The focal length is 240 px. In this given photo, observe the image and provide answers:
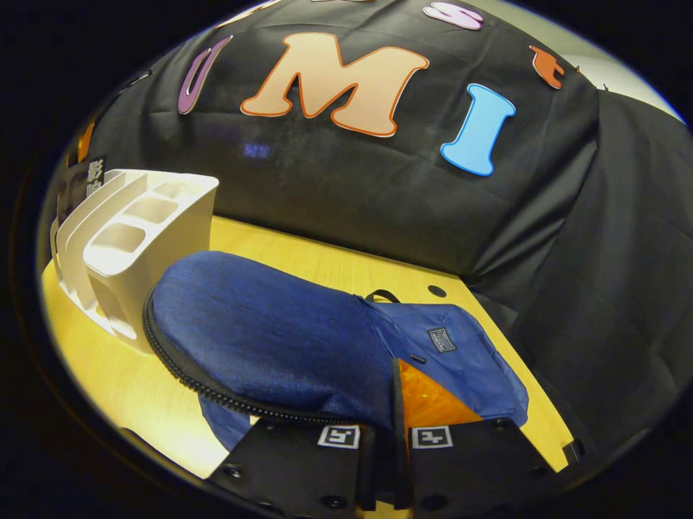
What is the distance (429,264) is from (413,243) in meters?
0.10

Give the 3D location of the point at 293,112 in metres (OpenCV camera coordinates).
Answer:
(-0.137, -0.370, 0.412)

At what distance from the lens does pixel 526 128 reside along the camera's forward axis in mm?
390

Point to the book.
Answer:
(80, 181)

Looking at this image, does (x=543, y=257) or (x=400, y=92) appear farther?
(x=543, y=257)

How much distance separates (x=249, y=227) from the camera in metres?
0.58

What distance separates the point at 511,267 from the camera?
632 mm

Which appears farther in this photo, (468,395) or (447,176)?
(447,176)

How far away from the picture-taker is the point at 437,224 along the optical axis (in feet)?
1.85

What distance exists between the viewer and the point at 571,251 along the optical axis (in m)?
0.52

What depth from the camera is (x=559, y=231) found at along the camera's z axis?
56.3cm

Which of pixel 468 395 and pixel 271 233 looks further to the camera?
pixel 271 233

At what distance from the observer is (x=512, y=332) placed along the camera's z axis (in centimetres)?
71.5

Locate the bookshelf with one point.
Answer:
[142, 231]

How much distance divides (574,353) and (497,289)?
0.43 metres

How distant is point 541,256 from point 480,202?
1.256 feet

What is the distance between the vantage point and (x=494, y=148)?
0.44m

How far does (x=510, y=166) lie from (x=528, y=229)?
244 millimetres

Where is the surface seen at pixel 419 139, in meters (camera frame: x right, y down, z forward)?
(0.152, -0.312, 0.441)
